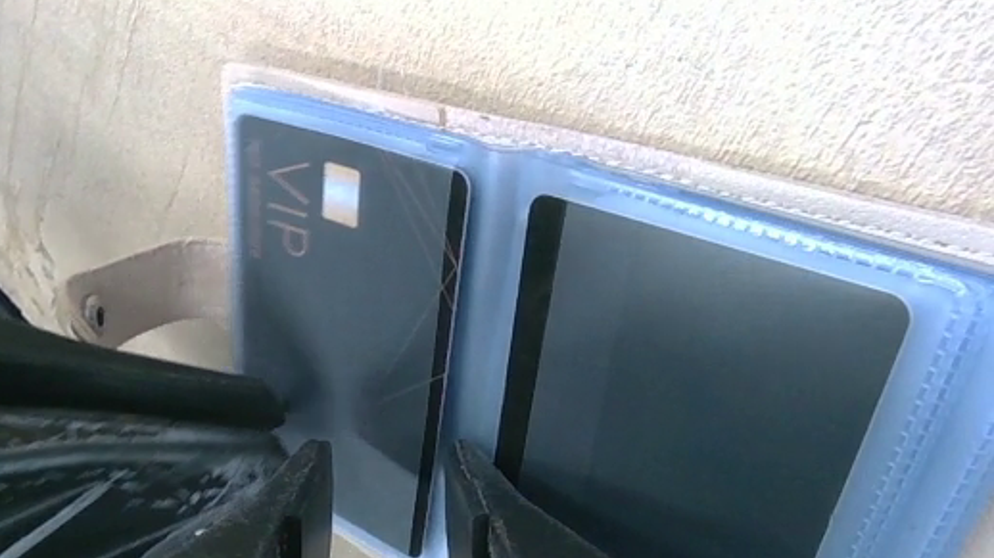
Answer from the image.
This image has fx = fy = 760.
camera-to-dark card at (695, 384) distance: 111 mm
the dark card at (695, 384) lateral offset from jaws: 45 mm right
jaw tips to the grey credit card at (350, 227) forward along the gripper's axis: 31 mm
fingertip-to-grey credit card at (350, 227) lateral offset: 7 mm left
